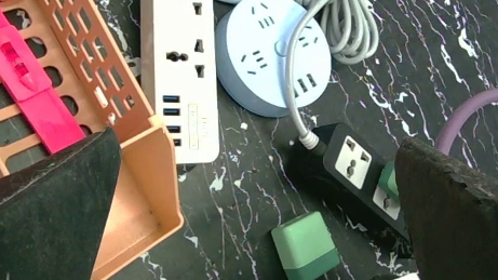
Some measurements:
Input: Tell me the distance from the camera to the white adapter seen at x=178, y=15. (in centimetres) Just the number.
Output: 35.0
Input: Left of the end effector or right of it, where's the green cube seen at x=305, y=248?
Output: right
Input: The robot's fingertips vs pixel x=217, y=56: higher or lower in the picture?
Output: Lower.
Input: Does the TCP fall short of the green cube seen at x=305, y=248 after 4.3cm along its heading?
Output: Yes.
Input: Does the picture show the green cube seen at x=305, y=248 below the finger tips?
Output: Yes.
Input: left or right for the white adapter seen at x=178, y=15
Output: left
